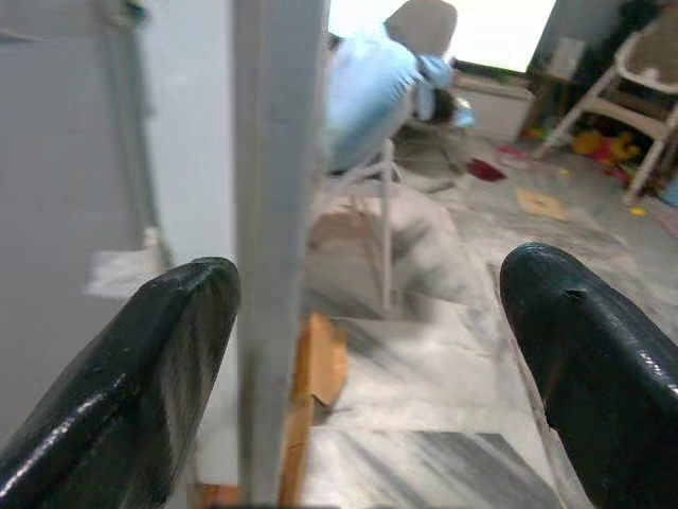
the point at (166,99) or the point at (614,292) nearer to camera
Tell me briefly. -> That would be the point at (614,292).
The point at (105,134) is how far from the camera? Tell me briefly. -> I'd estimate 19.6 centimetres.
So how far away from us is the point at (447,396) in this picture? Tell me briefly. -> Maybe 101.8 centimetres.
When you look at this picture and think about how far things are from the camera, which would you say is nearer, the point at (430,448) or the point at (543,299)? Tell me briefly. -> That would be the point at (543,299).
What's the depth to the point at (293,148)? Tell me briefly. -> Depth: 22.0 centimetres.
